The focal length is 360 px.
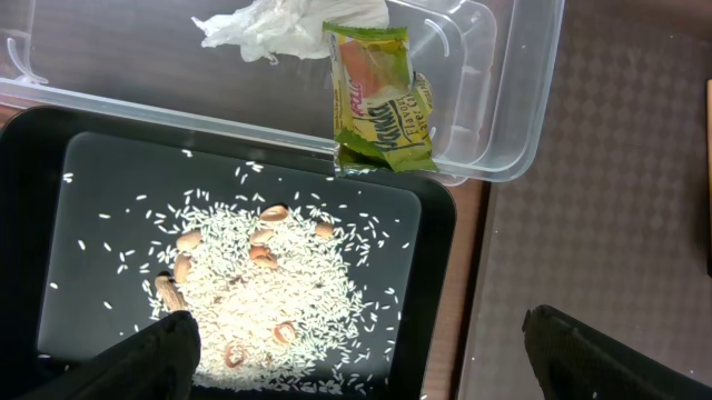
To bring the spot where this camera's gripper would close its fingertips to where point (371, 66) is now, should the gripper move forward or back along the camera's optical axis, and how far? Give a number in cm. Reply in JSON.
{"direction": "forward", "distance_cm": 10.8}

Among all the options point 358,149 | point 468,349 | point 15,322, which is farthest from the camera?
point 468,349

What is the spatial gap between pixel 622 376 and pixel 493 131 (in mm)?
169

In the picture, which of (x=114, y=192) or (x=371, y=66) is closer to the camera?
(x=371, y=66)

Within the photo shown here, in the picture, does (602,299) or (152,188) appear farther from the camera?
(602,299)

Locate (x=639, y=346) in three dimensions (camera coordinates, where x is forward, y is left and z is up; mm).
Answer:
(329, -258, -134)

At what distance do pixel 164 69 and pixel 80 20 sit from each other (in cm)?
5.6

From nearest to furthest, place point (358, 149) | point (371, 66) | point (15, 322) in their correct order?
point (358, 149) < point (371, 66) < point (15, 322)

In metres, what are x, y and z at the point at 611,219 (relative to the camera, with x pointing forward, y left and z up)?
(0.313, -0.221, -0.016)

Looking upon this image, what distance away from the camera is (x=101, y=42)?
23.2 centimetres

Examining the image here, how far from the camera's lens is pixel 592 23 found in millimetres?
295

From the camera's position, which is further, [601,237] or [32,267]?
[601,237]

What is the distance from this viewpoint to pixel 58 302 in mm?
239

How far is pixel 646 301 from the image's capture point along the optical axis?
0.327 meters

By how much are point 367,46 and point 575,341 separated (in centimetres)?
18.7

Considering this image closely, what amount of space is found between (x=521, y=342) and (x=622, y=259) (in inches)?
4.69

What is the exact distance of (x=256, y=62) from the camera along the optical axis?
25.0 centimetres

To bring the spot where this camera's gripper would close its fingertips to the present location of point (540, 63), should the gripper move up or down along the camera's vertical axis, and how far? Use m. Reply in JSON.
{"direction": "up", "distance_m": 0.103}

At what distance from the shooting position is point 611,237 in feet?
1.032

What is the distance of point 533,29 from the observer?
0.618 feet

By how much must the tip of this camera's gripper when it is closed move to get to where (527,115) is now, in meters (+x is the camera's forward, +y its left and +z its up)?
(0.088, -0.087, 0.077)

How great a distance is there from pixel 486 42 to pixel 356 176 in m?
0.144

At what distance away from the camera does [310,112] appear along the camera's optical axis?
0.259 m

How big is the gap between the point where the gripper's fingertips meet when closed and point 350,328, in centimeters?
19.3

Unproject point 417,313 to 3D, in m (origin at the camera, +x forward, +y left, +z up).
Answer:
(0.273, -0.045, -0.086)

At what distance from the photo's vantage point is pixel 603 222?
1.024 feet

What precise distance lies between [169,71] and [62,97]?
0.062 m
